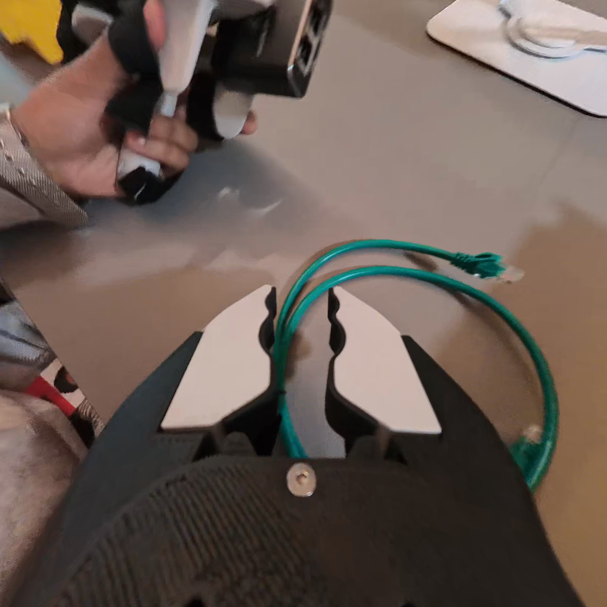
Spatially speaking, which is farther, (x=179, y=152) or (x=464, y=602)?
(x=179, y=152)

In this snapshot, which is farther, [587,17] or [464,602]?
[587,17]

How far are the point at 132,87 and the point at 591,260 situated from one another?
1.118 ft

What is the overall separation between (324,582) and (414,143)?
297 millimetres

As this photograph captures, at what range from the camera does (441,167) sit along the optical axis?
0.229m

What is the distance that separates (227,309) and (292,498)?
0.075 meters

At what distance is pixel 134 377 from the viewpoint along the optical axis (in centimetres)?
16.6

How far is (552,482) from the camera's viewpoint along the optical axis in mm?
147

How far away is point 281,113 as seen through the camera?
25.3 cm

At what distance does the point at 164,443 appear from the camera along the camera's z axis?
0.060 metres

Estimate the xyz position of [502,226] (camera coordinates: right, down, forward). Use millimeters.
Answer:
(162, -63, 208)

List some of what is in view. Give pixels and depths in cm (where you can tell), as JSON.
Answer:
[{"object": "green ethernet cord", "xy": [410, 270]}, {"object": "switch", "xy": [279, 55], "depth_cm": 13.5}, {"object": "grey table", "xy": [394, 164], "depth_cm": 23.1}]

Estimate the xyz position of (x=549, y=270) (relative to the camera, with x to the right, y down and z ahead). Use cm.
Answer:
(18.8, -2.5, 19.4)

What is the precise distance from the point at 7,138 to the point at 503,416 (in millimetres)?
351

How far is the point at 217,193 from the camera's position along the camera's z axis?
0.218 metres

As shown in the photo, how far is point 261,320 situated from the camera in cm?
10.1

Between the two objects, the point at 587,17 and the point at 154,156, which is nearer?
the point at 154,156

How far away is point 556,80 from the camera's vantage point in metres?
0.264
